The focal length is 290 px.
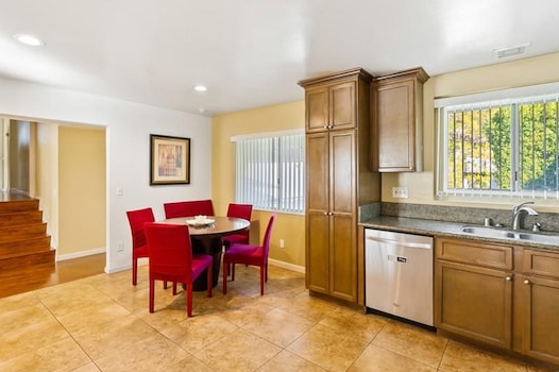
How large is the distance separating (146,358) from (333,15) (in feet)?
9.12

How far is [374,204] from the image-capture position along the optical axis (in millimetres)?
3177

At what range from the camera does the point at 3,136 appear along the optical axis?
7292 mm

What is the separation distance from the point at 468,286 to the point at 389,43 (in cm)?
205

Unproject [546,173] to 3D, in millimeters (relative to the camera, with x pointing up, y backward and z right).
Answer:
(108, -2478, 2306)

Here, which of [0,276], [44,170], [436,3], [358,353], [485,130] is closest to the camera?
[436,3]

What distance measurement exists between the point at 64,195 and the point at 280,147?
11.7 feet

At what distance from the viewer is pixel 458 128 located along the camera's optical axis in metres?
2.90

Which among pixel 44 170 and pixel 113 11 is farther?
pixel 44 170

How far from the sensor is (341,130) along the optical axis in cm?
301

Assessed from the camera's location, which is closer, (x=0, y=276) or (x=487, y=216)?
(x=487, y=216)

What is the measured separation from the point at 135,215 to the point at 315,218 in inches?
88.3

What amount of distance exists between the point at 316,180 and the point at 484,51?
1.88m

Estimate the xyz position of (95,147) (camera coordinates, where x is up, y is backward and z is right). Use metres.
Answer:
(0.68, -5.10, -3.17)

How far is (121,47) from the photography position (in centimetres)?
241

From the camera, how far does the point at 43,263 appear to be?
4.53m

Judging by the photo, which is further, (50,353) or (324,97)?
(324,97)

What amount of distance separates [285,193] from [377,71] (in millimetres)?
2097

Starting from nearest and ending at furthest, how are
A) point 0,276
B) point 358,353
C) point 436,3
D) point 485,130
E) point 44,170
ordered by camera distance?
point 436,3 → point 358,353 → point 485,130 → point 0,276 → point 44,170

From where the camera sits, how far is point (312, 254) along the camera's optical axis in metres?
3.28

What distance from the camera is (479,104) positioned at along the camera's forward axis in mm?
2748

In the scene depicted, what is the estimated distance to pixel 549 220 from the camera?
243cm

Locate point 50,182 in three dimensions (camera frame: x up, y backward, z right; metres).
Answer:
(0.07, -4.93, -3.78)
